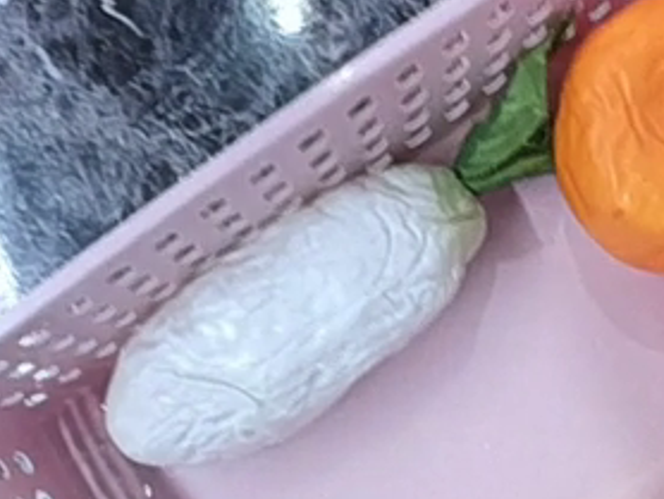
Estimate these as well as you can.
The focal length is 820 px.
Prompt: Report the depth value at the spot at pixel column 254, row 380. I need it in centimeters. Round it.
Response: 22 centimetres

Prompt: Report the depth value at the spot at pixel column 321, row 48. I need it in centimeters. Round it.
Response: 28 centimetres

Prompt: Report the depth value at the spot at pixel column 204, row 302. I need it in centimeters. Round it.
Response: 22 centimetres

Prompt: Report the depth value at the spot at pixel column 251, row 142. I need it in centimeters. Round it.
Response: 19 centimetres

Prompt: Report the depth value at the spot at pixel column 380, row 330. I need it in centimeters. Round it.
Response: 22 centimetres

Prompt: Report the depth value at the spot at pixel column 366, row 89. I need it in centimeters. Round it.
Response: 20 centimetres

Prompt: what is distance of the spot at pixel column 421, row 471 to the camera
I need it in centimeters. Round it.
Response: 25 centimetres

